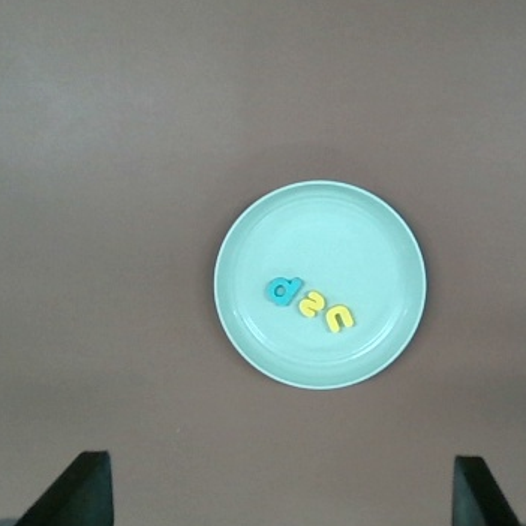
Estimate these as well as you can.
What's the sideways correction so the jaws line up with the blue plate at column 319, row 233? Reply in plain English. I'd say 0.009 m to the right.
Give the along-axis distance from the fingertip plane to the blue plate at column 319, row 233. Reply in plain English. Roughly 0.398 m ahead of the tips.
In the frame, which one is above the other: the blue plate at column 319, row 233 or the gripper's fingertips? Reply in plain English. In the frame, the blue plate at column 319, row 233 is above the gripper's fingertips.
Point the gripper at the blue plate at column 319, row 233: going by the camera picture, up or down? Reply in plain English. Camera frame says up.
